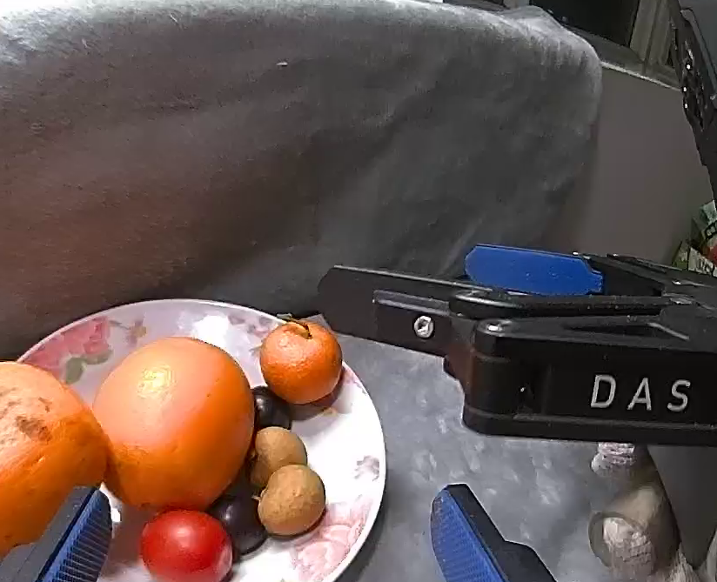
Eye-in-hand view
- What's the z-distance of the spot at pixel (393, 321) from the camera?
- 5.1 inches.
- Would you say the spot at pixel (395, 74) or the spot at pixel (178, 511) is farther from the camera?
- The spot at pixel (395, 74).
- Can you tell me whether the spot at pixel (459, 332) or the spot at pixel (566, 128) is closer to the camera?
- The spot at pixel (459, 332).
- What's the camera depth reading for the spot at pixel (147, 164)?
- 8.7 inches.
